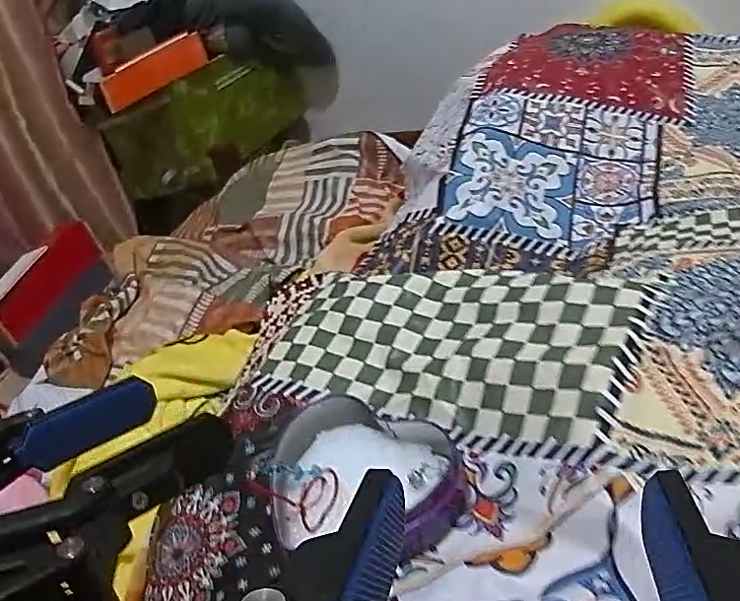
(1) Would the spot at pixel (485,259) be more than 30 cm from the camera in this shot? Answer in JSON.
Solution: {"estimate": true}
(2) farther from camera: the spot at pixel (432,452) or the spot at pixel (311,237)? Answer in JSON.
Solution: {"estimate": "spot at pixel (311,237)"}
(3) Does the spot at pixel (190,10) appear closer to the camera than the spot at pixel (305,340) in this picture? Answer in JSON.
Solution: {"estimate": false}
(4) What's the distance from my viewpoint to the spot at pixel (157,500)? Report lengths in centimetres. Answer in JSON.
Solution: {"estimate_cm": 15.0}
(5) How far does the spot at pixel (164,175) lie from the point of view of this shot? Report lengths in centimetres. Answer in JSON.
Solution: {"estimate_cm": 165.1}
